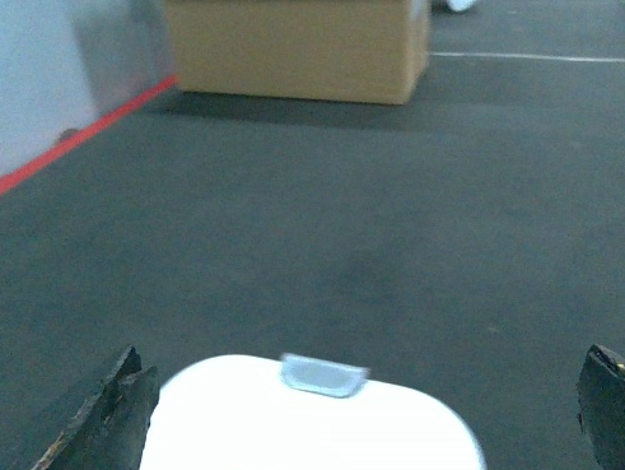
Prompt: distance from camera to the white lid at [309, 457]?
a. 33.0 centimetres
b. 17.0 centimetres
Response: a. 33.0 centimetres

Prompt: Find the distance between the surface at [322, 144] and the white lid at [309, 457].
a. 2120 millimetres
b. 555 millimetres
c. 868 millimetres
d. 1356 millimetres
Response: b. 555 millimetres

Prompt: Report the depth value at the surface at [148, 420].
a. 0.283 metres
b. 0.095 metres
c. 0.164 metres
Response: b. 0.095 metres

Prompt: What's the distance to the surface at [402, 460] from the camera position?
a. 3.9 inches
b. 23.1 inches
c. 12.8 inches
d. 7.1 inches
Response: c. 12.8 inches

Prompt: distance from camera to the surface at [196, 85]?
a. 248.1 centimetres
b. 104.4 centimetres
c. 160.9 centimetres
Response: b. 104.4 centimetres

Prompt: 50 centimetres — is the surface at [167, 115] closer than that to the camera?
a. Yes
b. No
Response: b. No

